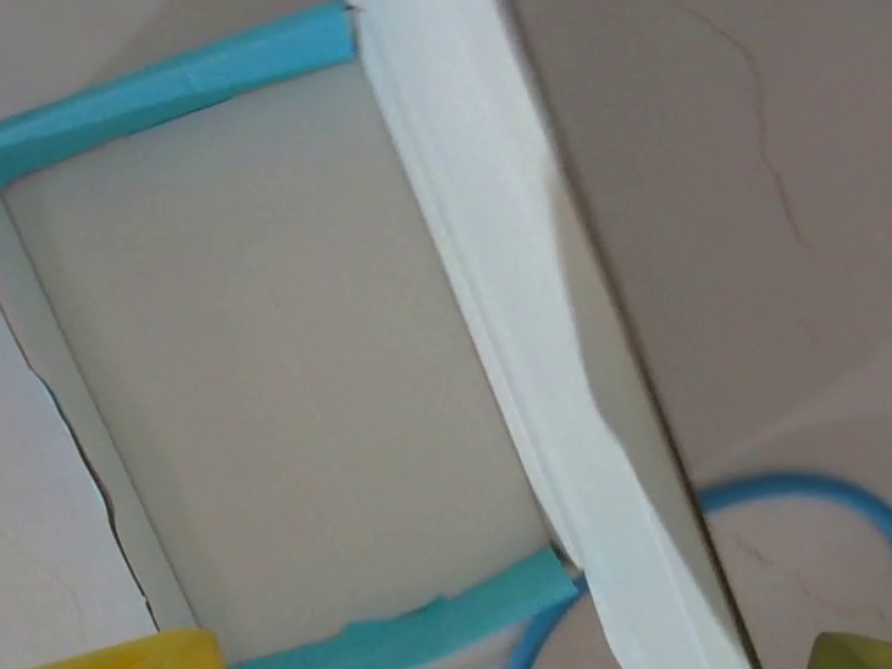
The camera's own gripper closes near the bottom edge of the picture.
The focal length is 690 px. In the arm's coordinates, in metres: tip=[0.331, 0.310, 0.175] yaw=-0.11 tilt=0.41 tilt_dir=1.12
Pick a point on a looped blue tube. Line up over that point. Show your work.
Looped blue tube: at (775, 485)
Spot straight below the gripper: (451, 475)
Gap right in the image ≈ 0.122 m
Gap up in the image ≈ -0.005 m
Image right, in the arm's axes = (cos(yaw), sin(yaw)) = (cos(-0.11), sin(-0.11)) = (0.994, -0.110)
Image up, in the arm's axes = (-sin(yaw), cos(yaw)) = (0.110, 0.994)
Move = gap right · image right + gap up · image up = 0.122 · (0.994, -0.110) + (-0.005) · (0.110, 0.994) = (0.121, -0.018) m
New position = tip + move = (0.331, 0.310) + (0.121, -0.018) = (0.452, 0.292) m
Length of the move = √(0.121² + (-0.018)²) = 0.122 m
Already lined up (within 0.02 m)? 0.122 ≥ 0.02, so no
